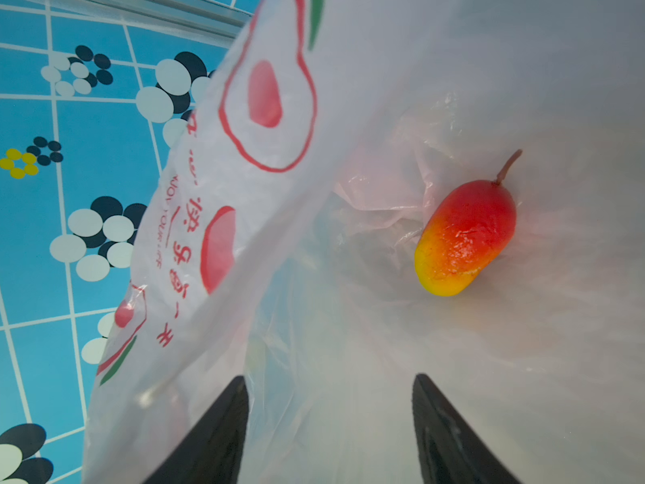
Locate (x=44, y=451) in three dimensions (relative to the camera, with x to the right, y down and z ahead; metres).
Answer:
(-0.374, 0.263, 0.379)

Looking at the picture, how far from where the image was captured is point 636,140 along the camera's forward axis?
12.8cm

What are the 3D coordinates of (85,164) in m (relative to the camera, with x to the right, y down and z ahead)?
(-0.317, -0.098, 0.367)

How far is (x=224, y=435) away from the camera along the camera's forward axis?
74 millimetres

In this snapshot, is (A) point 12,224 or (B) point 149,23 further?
(B) point 149,23

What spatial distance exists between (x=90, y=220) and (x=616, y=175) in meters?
0.528

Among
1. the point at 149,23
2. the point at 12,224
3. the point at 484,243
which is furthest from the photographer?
the point at 149,23

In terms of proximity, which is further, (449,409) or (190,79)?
(190,79)

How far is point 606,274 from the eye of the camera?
0.474 feet

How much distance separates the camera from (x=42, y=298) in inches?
14.14

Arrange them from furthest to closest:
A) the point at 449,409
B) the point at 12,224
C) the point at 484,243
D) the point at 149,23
the point at 149,23
the point at 12,224
the point at 484,243
the point at 449,409

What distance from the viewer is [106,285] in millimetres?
394

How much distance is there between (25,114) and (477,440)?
20.17 inches

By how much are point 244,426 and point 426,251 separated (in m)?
0.141

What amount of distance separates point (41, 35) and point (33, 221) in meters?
0.211

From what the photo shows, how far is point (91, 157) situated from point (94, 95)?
0.250 ft

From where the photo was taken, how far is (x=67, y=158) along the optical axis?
0.356 meters

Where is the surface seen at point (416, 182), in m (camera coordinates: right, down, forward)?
(0.084, -0.050, 0.238)

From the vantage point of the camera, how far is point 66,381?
383 mm

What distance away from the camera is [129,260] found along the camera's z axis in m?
0.406

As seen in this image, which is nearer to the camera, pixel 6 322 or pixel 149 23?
pixel 6 322

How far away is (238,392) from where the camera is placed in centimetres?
8.5
